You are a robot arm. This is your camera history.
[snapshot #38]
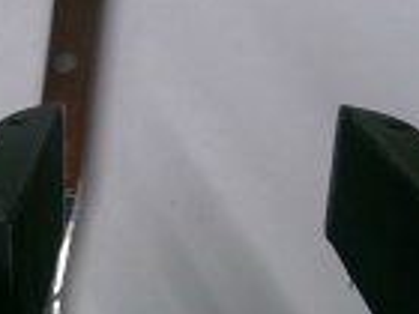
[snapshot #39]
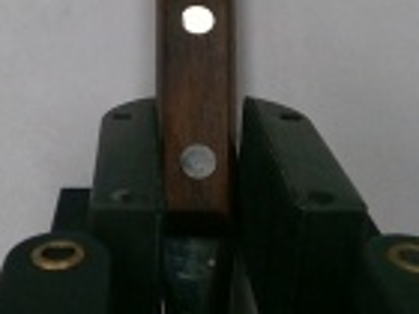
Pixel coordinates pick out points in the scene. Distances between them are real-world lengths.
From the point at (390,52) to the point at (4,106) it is 72 millimetres.
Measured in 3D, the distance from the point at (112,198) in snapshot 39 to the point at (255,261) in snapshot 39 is 21 millimetres.
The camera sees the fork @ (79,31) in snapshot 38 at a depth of 180 millimetres.
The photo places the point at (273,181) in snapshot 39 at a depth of 78 millimetres.
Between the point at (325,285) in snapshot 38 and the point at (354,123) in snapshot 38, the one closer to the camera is the point at (354,123) in snapshot 38.
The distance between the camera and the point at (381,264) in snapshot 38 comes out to 91 millimetres.
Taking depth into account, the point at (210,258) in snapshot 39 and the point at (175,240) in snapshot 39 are 5 millimetres apart.
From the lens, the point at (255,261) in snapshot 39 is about 83 millimetres away.
